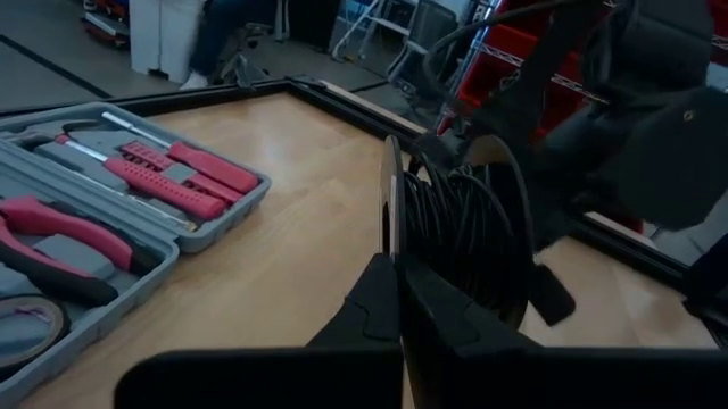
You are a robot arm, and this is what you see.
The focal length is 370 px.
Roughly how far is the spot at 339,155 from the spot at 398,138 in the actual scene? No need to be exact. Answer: about 15 centimeters
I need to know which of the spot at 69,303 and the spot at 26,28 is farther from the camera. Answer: the spot at 26,28
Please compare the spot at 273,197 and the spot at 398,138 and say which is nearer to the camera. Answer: the spot at 273,197
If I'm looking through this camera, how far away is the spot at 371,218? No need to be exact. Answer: about 41 centimeters
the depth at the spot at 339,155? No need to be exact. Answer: about 52 centimeters
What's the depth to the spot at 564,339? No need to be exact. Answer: about 36 centimeters
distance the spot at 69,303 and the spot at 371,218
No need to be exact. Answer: about 27 centimeters
